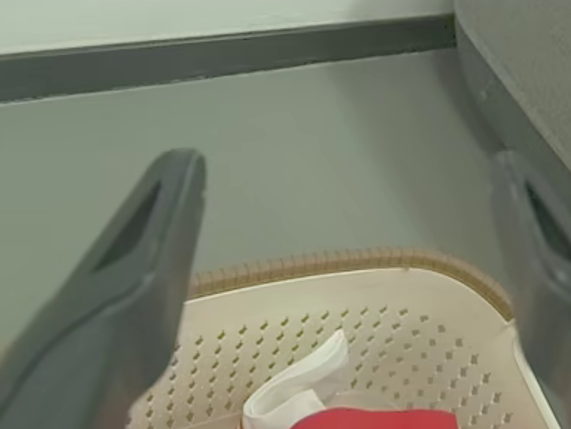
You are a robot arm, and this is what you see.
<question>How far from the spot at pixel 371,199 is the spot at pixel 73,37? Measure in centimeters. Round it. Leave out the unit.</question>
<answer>29</answer>
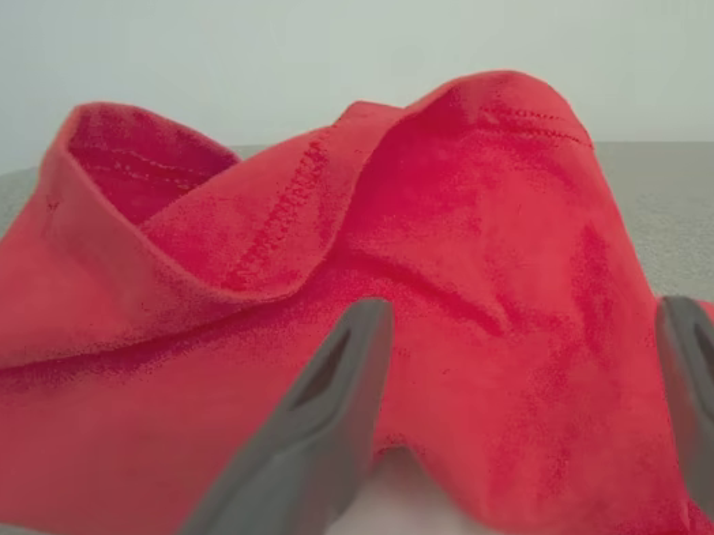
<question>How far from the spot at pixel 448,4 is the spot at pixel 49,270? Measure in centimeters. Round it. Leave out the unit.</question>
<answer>43</answer>
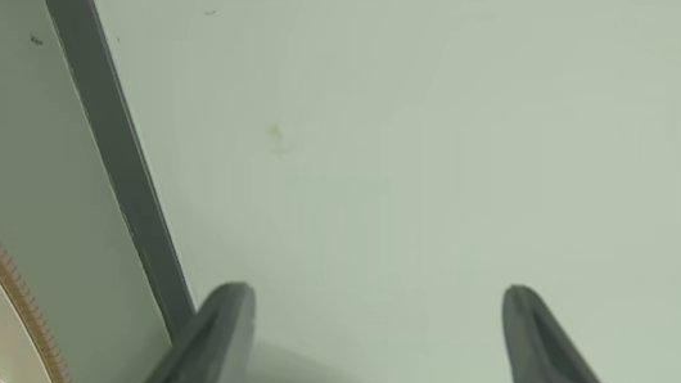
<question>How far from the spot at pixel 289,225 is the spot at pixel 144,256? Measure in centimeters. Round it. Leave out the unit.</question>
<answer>20</answer>
